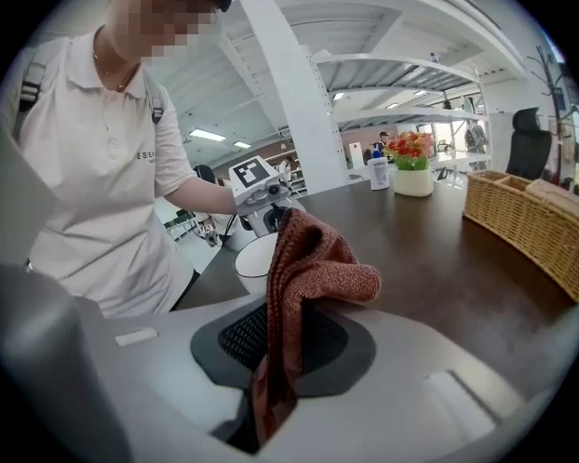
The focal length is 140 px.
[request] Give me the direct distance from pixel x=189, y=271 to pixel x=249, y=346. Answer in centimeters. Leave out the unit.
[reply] 34.6
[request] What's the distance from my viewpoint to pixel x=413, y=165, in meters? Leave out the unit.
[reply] 0.291
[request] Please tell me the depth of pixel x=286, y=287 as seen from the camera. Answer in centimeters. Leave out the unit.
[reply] 9.0
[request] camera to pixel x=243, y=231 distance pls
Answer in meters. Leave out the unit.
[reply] 0.498
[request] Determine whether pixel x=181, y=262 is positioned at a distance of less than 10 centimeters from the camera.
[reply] no
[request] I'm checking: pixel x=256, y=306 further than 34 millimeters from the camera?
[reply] yes
